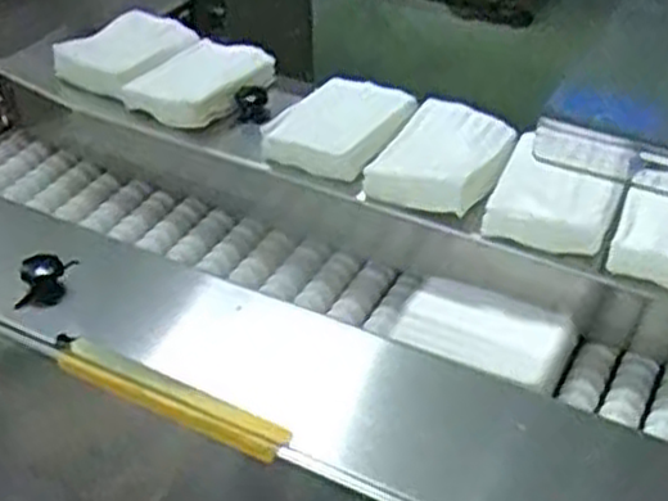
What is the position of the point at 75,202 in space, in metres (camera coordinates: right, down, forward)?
(-0.203, -0.038, 0.742)

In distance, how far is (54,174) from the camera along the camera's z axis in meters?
0.769

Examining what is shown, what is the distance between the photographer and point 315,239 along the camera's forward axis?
69.0 cm

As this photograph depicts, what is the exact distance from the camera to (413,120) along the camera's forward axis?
65.8 centimetres

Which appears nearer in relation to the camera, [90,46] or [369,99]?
[369,99]

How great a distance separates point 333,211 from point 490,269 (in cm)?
12.8

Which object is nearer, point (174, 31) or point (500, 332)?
point (500, 332)

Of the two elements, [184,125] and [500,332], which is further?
[184,125]

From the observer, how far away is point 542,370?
554mm

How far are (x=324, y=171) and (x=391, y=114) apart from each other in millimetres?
64

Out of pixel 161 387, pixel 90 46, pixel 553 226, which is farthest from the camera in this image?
pixel 90 46

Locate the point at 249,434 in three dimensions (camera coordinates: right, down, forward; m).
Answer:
(-0.043, 0.094, 0.480)

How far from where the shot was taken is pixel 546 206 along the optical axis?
0.570 metres

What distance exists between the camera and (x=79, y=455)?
102.3 cm

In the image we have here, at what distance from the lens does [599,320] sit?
0.617 metres

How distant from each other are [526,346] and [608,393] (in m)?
0.064

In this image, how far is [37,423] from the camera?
3.242 feet

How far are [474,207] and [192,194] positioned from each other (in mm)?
248

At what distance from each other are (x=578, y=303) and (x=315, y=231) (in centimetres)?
19.8

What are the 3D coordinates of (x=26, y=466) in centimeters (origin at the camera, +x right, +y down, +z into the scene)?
(-32.7, 23.0, 100.3)

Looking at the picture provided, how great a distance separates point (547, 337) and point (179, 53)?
37.5cm

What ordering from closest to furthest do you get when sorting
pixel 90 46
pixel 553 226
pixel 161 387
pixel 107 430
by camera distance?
pixel 161 387 → pixel 553 226 → pixel 90 46 → pixel 107 430

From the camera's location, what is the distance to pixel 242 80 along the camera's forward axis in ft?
2.319
